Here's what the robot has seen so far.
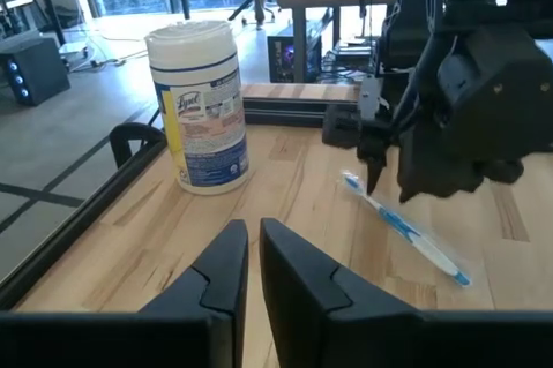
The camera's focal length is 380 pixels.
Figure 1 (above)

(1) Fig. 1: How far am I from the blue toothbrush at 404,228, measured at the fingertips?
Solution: Around 35.3 cm.
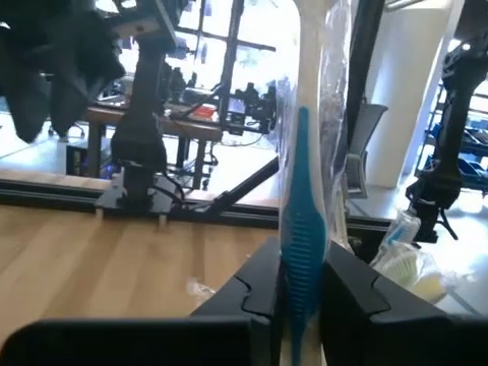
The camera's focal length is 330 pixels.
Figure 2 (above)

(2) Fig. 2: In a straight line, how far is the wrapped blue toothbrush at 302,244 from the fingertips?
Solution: Around 2.8 cm.
